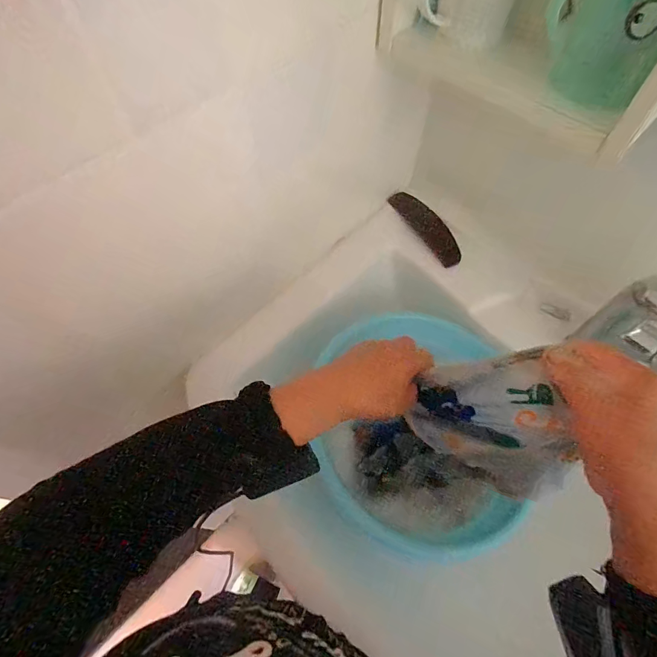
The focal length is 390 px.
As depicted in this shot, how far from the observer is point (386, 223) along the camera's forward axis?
2.075ft

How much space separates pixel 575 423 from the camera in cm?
28.0

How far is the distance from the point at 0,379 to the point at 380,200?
518 mm

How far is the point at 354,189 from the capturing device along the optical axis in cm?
57.8

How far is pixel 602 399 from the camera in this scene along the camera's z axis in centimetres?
27.0

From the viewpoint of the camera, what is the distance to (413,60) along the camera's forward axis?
1.532 feet

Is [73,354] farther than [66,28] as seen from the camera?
Yes

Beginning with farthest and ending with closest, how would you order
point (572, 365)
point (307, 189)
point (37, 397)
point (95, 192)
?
point (307, 189) → point (37, 397) → point (95, 192) → point (572, 365)

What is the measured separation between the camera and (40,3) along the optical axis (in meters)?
0.219

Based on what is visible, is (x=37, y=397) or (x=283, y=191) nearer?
(x=37, y=397)

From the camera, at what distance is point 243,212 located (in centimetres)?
47.7

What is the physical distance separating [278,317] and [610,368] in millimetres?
426

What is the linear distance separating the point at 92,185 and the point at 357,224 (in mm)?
390

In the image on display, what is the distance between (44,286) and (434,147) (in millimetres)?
520

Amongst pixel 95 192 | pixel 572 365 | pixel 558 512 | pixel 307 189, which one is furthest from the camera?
pixel 307 189

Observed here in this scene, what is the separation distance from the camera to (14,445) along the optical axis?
372 mm

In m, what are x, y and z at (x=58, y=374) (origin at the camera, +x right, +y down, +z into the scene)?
(-0.254, 0.044, 0.380)

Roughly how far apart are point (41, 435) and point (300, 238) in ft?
1.254

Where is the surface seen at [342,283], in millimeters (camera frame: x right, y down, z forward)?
(24, -71, 627)

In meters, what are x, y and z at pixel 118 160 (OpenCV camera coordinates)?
(-0.162, -0.130, 0.318)

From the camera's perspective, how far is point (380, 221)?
632 millimetres

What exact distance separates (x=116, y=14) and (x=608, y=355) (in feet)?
1.275

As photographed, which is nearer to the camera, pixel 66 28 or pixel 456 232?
pixel 66 28
